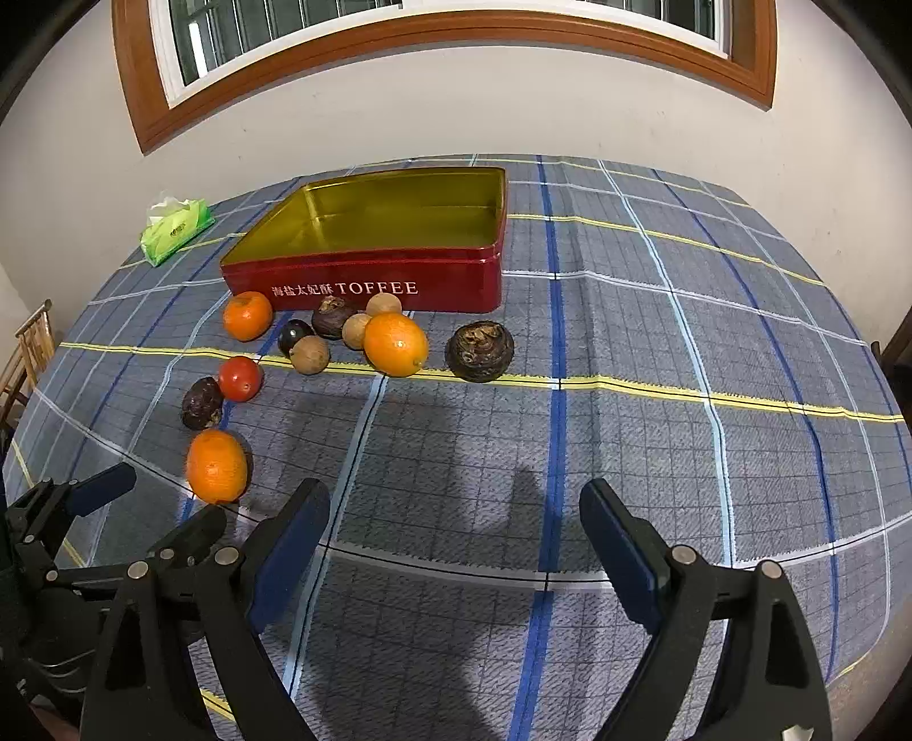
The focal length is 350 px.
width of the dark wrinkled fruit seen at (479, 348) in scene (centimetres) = 3.9
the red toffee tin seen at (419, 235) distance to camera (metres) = 0.314
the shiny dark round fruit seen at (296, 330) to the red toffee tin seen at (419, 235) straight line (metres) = 0.162
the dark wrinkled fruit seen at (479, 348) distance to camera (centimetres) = 19.2
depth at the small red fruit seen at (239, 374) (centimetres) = 19.6
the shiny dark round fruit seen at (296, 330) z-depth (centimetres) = 21.6
